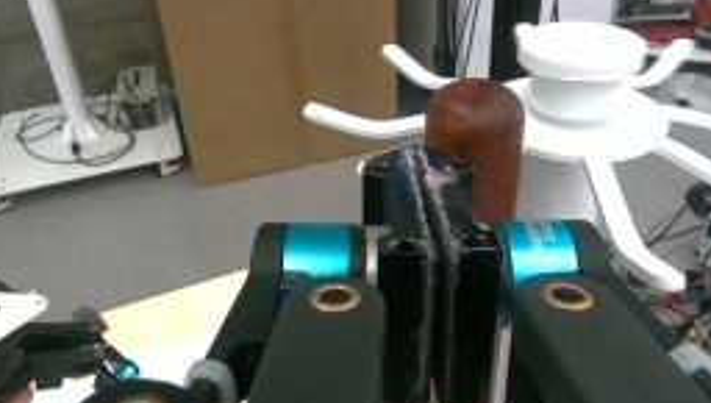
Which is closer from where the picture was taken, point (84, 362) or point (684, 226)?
point (84, 362)

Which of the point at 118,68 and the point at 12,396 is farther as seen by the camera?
the point at 118,68

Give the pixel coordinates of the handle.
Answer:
[476,132]

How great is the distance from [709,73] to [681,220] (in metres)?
1.078

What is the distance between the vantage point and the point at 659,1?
266.3cm

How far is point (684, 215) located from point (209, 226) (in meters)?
1.437

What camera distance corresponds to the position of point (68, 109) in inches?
83.44

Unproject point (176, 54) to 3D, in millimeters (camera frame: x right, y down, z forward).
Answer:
(-538, -442, 1789)

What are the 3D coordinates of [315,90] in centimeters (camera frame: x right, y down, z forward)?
(-13.5, -36.9, 199.3)

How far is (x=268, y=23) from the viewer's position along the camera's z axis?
1.822 metres

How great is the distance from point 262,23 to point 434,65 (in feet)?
2.473

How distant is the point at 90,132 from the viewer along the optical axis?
2167 mm

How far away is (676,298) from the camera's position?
1505 millimetres

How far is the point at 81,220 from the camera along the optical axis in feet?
6.311

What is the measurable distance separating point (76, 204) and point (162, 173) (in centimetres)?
29.4

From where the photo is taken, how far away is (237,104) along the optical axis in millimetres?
1935

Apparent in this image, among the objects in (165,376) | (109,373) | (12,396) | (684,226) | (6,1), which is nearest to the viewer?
(12,396)

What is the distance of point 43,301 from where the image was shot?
0.390 metres
